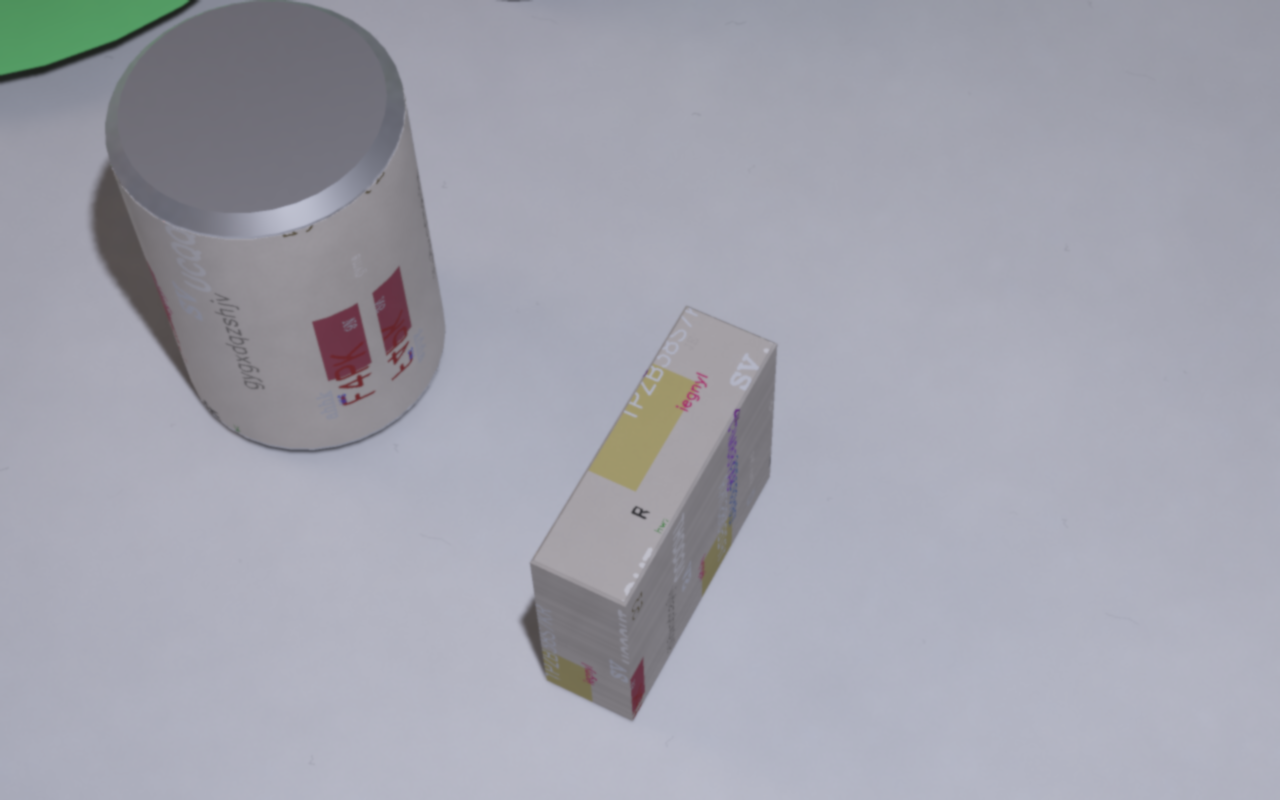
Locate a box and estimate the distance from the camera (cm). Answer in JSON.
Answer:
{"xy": [656, 512], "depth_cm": 53.0}

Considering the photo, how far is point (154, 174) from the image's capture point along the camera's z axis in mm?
535

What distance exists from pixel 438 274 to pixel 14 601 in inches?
5.96

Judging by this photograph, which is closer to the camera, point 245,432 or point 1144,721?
point 1144,721

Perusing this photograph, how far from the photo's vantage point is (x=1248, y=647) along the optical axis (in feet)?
1.916

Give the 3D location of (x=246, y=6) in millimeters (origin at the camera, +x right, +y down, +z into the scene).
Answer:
(-99, -99, 561)

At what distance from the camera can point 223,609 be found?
1.957 feet

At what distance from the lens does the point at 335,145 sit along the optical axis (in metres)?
0.538

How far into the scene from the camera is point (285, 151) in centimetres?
53.7

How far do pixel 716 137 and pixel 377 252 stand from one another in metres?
0.153

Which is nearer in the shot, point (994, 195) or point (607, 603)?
point (607, 603)

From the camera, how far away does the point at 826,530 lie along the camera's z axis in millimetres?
605

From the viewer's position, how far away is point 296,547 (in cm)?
60.6

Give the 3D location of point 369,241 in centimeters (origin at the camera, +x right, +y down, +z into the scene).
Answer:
(-6.7, -3.9, 55.2)

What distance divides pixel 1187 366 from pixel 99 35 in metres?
0.341

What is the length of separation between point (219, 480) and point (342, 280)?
0.091m

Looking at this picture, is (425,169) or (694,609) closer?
(694,609)

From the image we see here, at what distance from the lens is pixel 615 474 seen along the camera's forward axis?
535mm
